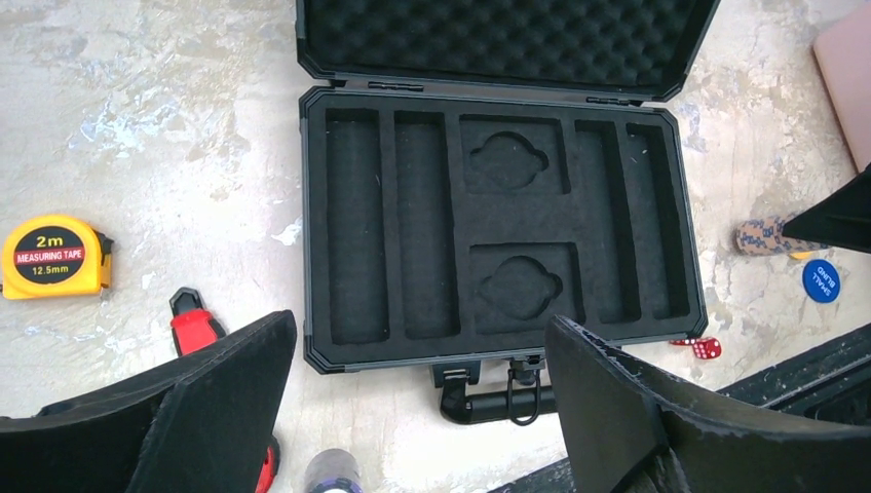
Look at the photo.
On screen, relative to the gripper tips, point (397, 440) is lower.
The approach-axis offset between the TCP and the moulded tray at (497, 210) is 173mm.
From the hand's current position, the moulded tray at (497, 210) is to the right.
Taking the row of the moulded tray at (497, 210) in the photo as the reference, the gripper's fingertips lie below it.
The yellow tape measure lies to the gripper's left.
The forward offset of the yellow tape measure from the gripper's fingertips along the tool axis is 112mm.
